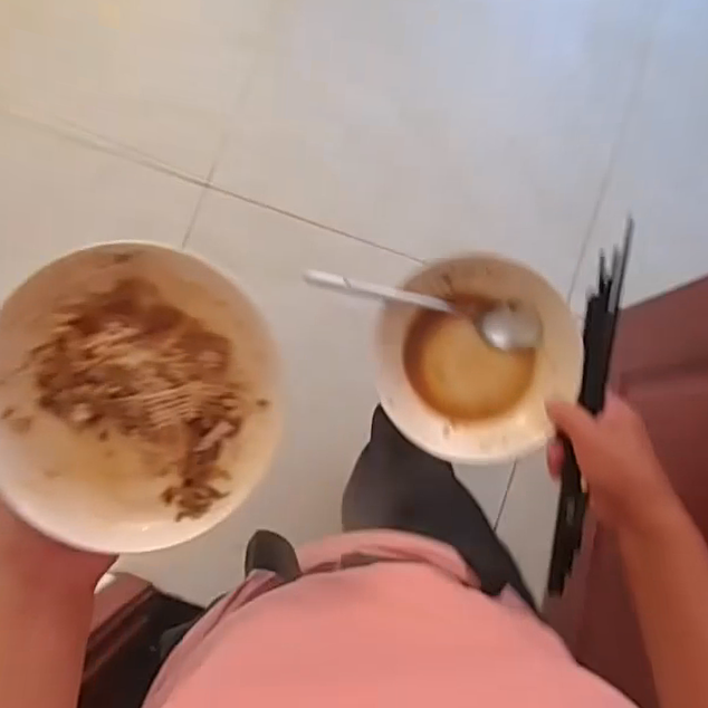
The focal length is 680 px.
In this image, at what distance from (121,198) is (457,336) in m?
1.347

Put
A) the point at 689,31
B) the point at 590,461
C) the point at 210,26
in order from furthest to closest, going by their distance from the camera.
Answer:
the point at 210,26, the point at 689,31, the point at 590,461

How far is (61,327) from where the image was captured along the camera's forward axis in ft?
1.262

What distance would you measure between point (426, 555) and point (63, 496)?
254 mm

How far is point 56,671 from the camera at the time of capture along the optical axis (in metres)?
0.393

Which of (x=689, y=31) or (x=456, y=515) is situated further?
(x=689, y=31)

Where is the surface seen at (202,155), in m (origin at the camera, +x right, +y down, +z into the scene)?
(-0.382, -0.501, 1.715)

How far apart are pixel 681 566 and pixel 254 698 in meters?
0.308

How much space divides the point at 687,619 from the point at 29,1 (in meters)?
1.775

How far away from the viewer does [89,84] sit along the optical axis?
1.638 m

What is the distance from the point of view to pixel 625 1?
146.7cm

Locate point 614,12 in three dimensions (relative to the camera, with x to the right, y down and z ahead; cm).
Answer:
(57.8, -75.6, 147.3)

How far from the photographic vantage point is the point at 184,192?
1.734m

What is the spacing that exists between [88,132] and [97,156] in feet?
0.195

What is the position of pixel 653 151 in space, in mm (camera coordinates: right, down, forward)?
(713, -482, 1582)

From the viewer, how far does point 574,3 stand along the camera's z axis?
1504 mm

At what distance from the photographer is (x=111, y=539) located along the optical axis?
0.395 meters

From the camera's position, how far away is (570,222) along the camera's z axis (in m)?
1.550

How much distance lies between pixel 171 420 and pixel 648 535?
33.3 cm

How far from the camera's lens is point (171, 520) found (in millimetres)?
399

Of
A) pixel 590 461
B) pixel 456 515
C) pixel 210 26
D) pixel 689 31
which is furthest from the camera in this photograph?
pixel 210 26

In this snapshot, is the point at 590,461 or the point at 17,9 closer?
the point at 590,461

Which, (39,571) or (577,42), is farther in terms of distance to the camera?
(577,42)
